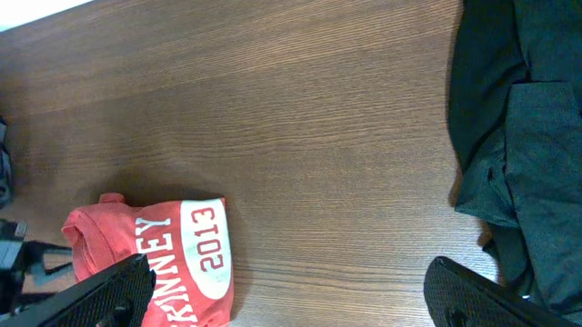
- Could you estimate how far the black garment at (516, 75) is from the fingertips of the gripper?
- 0.302 metres.
